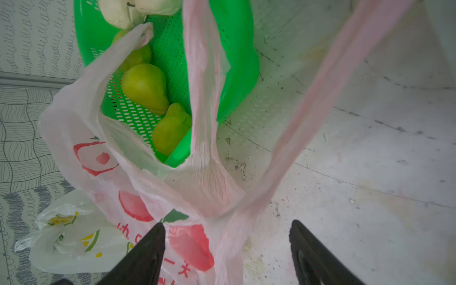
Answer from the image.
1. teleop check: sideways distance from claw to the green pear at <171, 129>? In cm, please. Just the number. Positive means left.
7.6
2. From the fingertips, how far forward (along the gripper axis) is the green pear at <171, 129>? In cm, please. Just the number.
14.0
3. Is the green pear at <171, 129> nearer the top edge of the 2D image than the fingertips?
yes
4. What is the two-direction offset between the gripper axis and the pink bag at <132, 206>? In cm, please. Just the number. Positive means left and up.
(10.2, -4.8)
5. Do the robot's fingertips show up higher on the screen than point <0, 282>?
yes
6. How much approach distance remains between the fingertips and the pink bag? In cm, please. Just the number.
6.0
